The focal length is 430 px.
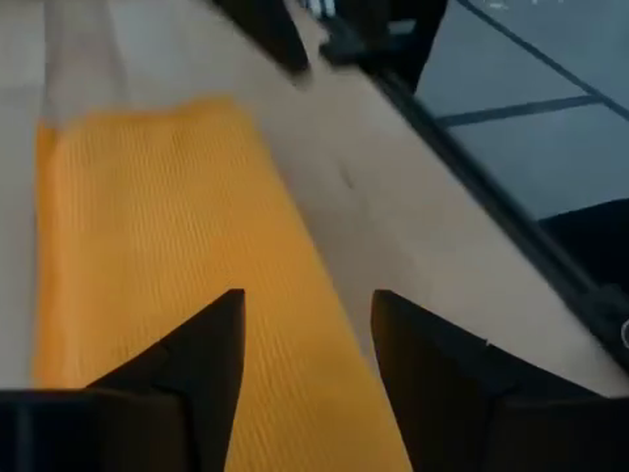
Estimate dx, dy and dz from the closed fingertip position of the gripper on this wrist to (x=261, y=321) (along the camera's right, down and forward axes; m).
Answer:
(-0.018, 0.008, 0.030)

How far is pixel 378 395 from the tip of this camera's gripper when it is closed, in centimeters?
4.2

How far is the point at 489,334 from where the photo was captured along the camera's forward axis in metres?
0.163

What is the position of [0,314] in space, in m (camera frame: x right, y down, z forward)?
(-0.112, 0.028, 0.141)

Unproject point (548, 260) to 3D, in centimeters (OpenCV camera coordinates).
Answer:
(10.0, 1.0, 19.1)

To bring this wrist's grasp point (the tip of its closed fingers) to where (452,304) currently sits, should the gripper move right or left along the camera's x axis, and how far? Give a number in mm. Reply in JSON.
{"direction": "right", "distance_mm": 53}

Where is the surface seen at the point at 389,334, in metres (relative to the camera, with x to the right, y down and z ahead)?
(0.016, 0.022, 0.095)

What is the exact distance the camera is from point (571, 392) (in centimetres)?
6.1

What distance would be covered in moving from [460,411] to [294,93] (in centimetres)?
22.0

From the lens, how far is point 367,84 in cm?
27.1

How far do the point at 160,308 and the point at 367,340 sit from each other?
74 millimetres

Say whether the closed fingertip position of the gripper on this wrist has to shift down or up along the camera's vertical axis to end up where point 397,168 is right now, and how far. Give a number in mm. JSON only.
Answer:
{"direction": "up", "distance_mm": 54}

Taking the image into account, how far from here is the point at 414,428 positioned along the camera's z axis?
8.5 cm

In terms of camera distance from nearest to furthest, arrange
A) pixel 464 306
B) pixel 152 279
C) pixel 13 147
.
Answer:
pixel 152 279 → pixel 464 306 → pixel 13 147

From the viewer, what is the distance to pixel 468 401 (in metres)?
0.066

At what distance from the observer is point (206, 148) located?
192 mm

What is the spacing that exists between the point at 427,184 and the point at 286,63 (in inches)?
4.19

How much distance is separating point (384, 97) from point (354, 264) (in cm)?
13.2

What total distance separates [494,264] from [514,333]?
0.107 feet

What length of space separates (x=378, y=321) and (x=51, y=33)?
0.299m

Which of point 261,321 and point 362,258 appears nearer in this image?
point 261,321

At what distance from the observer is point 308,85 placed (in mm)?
262

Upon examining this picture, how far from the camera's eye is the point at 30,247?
0.161m

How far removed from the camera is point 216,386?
0.238ft

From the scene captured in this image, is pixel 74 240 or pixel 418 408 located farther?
pixel 74 240

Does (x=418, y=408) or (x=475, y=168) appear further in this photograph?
(x=475, y=168)

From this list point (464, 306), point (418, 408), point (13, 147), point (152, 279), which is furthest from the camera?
point (13, 147)
